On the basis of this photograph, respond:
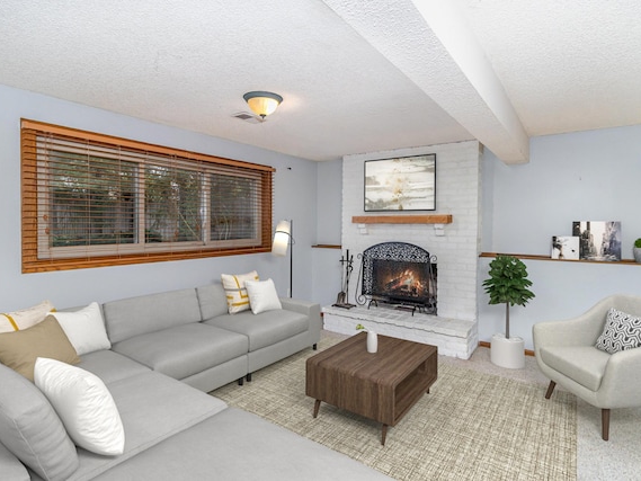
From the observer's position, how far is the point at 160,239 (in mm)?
3739

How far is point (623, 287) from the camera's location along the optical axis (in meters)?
3.51

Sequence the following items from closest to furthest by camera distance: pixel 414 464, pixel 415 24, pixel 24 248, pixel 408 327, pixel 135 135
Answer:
pixel 415 24 → pixel 414 464 → pixel 24 248 → pixel 135 135 → pixel 408 327

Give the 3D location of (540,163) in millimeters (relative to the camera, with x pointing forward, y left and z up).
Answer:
(4056, -2543, 886)

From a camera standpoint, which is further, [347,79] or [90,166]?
[90,166]

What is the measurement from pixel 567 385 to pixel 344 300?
2.93 metres

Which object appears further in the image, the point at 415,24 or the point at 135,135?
the point at 135,135

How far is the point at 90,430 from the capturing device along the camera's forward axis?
1458 millimetres

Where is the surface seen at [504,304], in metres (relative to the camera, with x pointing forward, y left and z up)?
(4.15, -2.17, -0.76)

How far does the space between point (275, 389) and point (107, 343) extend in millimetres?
1392

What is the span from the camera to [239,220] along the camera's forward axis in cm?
455

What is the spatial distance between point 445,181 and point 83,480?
415 centimetres

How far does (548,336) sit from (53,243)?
4180mm

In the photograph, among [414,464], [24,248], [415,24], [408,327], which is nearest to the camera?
[415,24]

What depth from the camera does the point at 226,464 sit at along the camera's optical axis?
1456 mm

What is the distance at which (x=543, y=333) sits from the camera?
9.55 feet

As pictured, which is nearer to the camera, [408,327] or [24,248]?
[24,248]

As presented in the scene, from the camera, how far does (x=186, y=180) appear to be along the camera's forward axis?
391cm

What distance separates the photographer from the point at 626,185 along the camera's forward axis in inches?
143

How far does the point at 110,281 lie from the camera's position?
10.9ft

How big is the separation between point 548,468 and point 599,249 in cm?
262

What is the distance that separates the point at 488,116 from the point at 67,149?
3.32 meters

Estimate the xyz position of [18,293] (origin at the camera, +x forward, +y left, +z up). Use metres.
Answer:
(2.80, 2.33, -0.41)
